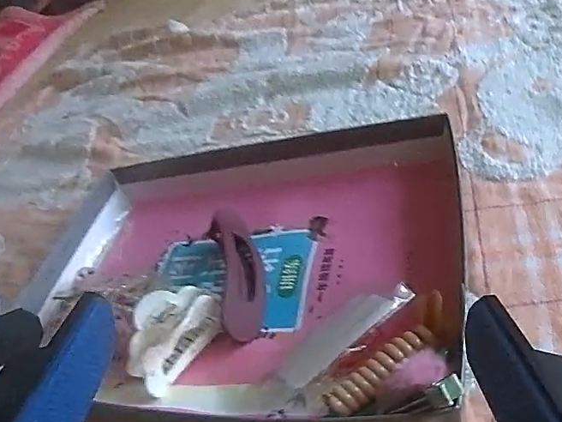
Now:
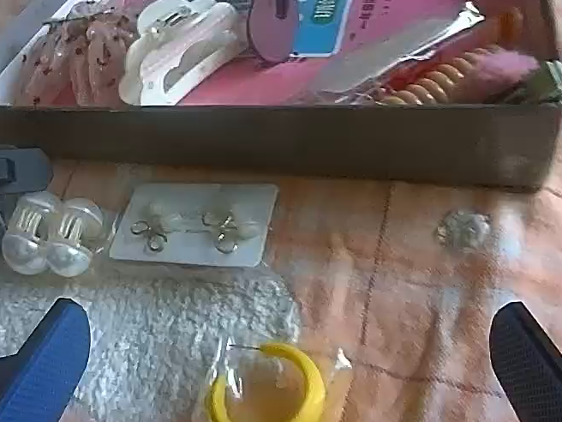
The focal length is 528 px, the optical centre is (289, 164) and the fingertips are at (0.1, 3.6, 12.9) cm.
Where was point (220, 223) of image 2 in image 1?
out of view
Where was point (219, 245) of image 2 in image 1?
out of view
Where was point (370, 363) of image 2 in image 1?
out of view
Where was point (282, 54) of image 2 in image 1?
[254, 332]
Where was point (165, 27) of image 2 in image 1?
[158, 325]
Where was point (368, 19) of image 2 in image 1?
[324, 290]
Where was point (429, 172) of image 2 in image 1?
out of view
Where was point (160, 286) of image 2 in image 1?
out of view
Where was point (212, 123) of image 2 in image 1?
out of view
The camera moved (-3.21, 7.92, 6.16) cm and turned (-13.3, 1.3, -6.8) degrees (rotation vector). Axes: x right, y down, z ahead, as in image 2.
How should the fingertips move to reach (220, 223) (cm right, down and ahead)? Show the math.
Same point in image 1: out of view, so can't triangulate
Depth by eye ≈ 19.8 cm
Right of the camera = (x − centre x) × depth ÷ focal length = (220 − 289) × 19.8 ÷ 528 = -2.6 cm
Down from the camera = (y − centre y) × depth ÷ focal length = (223 − 164) × 19.8 ÷ 528 = 2.2 cm
From the fingertips = (right, down, depth) − fingertips = (-2.6, 2.2, 19.8) − (0.1, 3.6, 12.9) = (-2.7, -1.4, 6.9) cm
If I closed now, would that point be between the fingertips? no
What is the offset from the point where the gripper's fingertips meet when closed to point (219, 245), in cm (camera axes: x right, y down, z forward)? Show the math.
Same point in image 1: out of view, so can't triangulate
Depth by eye ≈ 19.2 cm
Right of the camera = (x − centre x) × depth ÷ focal length = (219 − 289) × 19.2 ÷ 528 = -2.5 cm
Down from the camera = (y − centre y) × depth ÷ focal length = (245 − 164) × 19.2 ÷ 528 = 2.9 cm
From the fingertips = (right, down, depth) − fingertips = (-2.5, 2.9, 19.2) − (0.1, 3.6, 12.9) = (-2.6, -0.7, 6.3) cm
If I closed now, would that point be between the fingertips? no
